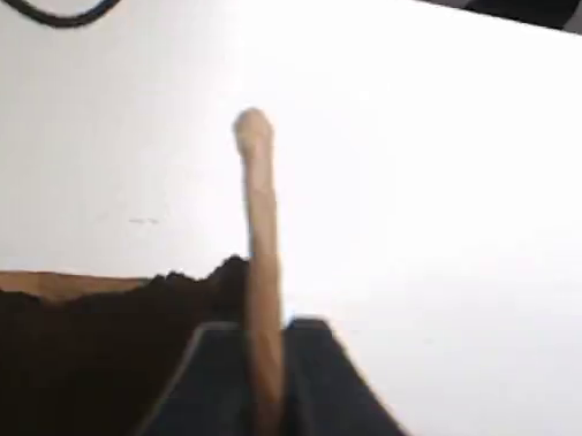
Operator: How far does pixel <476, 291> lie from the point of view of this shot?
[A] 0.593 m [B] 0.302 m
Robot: A
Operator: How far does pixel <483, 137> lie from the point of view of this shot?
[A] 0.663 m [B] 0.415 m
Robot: A
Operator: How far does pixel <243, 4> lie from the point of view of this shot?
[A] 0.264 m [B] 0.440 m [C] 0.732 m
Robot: C
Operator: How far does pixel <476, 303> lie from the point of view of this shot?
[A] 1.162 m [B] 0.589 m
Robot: B
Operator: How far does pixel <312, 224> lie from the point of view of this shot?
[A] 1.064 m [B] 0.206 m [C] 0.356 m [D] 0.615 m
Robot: D
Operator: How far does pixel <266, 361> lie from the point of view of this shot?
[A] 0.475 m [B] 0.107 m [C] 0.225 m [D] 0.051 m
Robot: B
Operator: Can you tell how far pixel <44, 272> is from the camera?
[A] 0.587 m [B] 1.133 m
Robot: A
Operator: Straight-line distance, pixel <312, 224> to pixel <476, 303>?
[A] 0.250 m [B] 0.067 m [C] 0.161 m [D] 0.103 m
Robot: D
